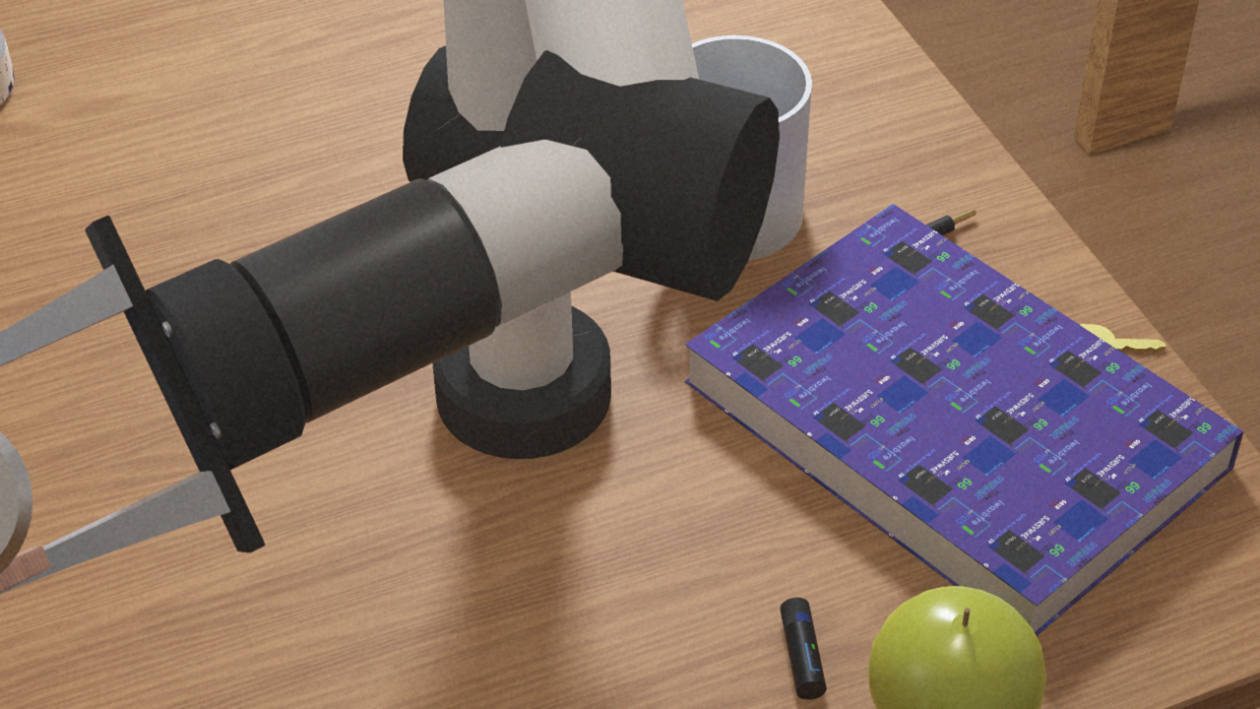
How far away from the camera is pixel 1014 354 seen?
45.08 inches

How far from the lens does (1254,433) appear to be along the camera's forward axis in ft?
7.940

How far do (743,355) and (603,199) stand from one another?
1.429ft

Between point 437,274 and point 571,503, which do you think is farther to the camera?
point 571,503

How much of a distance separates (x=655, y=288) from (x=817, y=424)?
0.510 ft

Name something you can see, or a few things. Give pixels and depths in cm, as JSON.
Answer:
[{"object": "book", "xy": [963, 415], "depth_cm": 111.5}]

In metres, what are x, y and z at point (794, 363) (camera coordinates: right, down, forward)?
(0.085, 0.005, 1.141)

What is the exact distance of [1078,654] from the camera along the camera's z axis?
104.5 cm

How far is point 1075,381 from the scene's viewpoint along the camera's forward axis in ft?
3.710

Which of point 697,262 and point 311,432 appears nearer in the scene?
point 697,262

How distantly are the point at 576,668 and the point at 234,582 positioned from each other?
0.175 meters

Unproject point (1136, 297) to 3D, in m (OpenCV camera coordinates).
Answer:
(0.589, -0.066, 2.571)

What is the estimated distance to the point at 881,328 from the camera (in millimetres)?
1159

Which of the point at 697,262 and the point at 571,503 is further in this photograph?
the point at 571,503

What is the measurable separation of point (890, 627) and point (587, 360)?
0.775 ft

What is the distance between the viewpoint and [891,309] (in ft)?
3.834

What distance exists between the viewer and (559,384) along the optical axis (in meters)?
1.123

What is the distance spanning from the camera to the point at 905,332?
1157 millimetres
